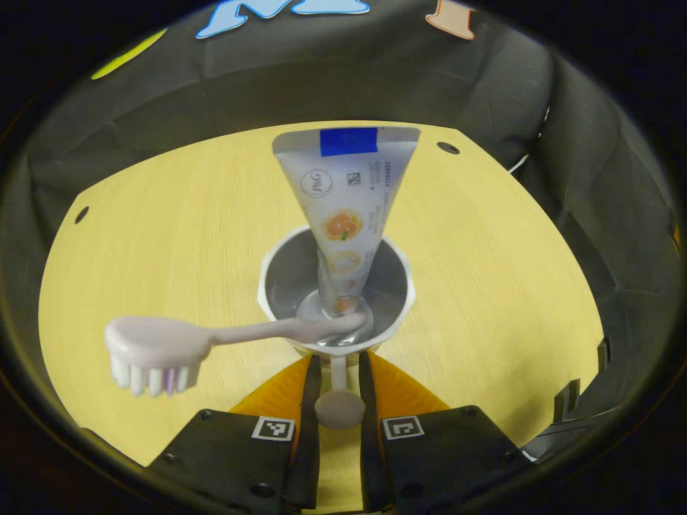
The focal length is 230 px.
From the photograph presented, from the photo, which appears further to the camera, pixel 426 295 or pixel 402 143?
pixel 426 295

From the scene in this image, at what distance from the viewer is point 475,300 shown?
0.768ft

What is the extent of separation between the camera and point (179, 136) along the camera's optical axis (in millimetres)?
352

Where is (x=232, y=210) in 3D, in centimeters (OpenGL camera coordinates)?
(-14.9, 7.2, -27.6)

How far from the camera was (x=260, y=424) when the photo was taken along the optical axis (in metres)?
0.060

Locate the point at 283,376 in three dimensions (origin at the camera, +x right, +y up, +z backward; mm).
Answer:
(-34, -79, -113)

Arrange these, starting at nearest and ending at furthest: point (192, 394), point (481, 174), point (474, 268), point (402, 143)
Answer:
1. point (402, 143)
2. point (192, 394)
3. point (474, 268)
4. point (481, 174)

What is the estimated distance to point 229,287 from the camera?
221mm

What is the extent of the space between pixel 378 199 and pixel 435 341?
0.195 metres

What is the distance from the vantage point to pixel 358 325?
0.145m

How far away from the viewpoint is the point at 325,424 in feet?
0.245

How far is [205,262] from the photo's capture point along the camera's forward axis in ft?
0.766

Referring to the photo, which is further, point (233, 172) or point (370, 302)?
point (233, 172)

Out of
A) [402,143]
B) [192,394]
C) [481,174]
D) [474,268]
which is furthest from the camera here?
[481,174]

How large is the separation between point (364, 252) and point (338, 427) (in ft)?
0.298

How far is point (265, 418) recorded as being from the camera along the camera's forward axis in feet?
0.214

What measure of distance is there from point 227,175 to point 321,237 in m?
0.321

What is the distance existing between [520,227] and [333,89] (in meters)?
0.485

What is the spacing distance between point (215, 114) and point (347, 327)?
20.86 inches

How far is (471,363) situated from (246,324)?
0.240 metres

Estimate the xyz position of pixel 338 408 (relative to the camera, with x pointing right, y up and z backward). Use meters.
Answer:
(-0.002, -0.077, -0.082)

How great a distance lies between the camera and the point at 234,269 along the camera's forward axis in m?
0.233

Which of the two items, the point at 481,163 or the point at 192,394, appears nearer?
the point at 192,394
